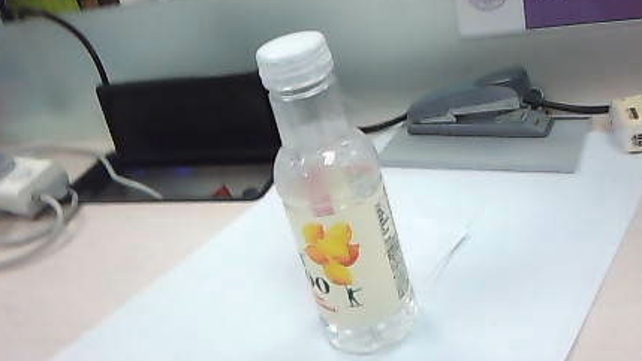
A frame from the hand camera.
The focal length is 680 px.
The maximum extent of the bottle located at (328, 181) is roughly 20.2cm.
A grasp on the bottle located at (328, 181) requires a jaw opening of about 5.8cm.
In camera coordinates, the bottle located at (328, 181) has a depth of 38.1cm.
